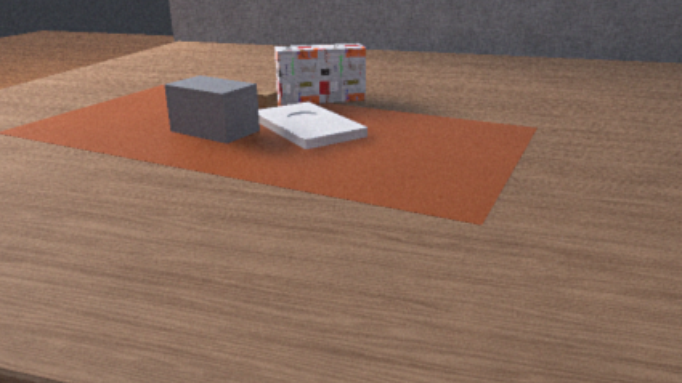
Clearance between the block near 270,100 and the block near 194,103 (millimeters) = 63
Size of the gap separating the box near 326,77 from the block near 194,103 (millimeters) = 99
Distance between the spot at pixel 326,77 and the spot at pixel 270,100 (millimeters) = 82
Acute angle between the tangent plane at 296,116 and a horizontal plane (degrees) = 2
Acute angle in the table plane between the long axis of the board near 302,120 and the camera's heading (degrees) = 32
